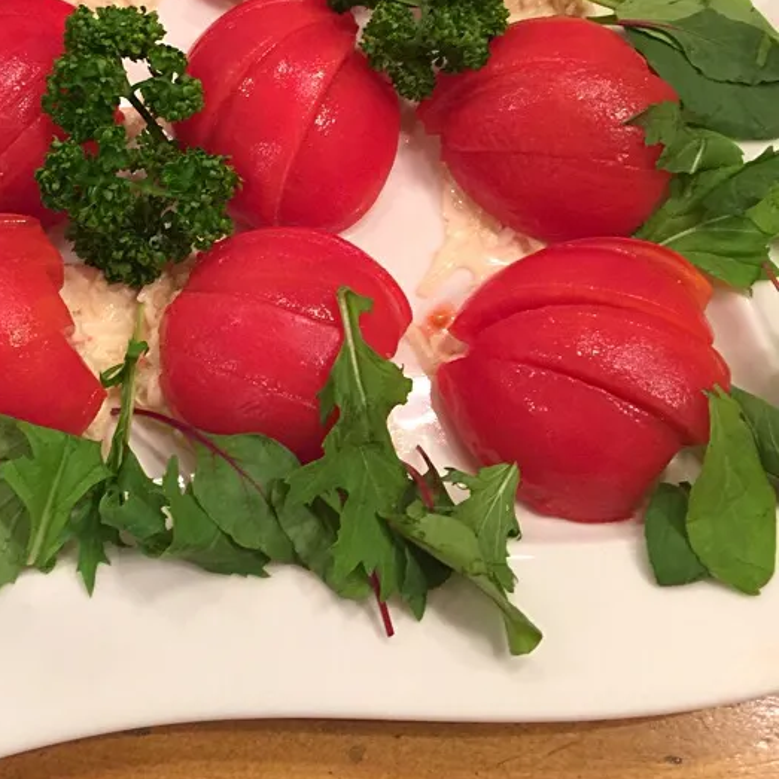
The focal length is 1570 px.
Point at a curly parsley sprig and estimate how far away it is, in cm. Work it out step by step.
Pixel: (124, 169)
Opposite edges: (100, 11), (157, 276)
Size in the image = √((157 - 100)² + (276 - 11)²) = 271 px
Real size ≈ 7.9 cm
Distance from the camera = focal length × real size / size in the image = 1570 × 7.9 / 271 = 45.8 cm
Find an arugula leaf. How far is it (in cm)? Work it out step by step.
Pixel: (358, 455)
Opposite edges: (355, 294), (388, 598)
Size in the image = √((388 - 355)² + (598 - 294)²) = 306 px
Real size ≈ 8.4 cm
Distance from the camera = focal length × real size / size in the image = 1570 × 8.4 / 306 = 43.1 cm
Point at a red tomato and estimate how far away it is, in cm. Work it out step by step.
Pixel: (586, 374)
Opposite edges: (490, 463), (681, 258)
Size in the image = √((681 - 490)² + (463 - 258)²) = 280 px
Real size ≈ 8.0 cm
Distance from the camera = focal length × real size / size in the image = 1570 × 8.0 / 280 = 44.9 cm
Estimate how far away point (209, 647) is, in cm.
42.9
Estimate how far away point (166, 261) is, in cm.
47.7
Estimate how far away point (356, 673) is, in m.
0.426
